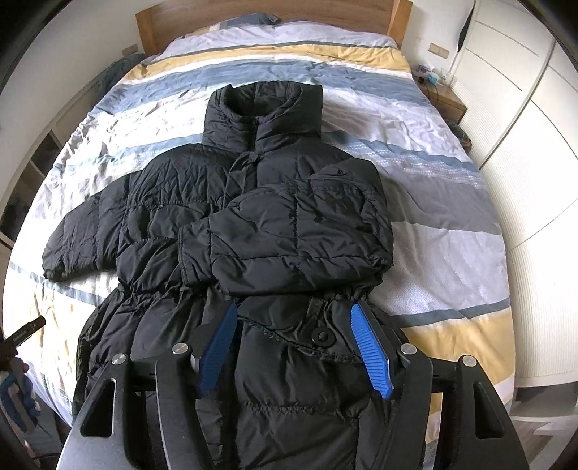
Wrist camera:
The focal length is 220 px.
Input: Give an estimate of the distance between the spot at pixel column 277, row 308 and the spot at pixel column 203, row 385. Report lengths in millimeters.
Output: About 217 mm
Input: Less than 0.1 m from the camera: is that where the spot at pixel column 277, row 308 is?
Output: No
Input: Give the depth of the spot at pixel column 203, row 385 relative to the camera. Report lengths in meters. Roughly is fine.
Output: About 0.06 m
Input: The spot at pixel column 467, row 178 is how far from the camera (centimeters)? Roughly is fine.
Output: About 49 cm
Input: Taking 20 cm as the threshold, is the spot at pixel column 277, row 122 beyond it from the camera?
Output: Yes
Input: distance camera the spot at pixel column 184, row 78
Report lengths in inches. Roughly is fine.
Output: About 28 in
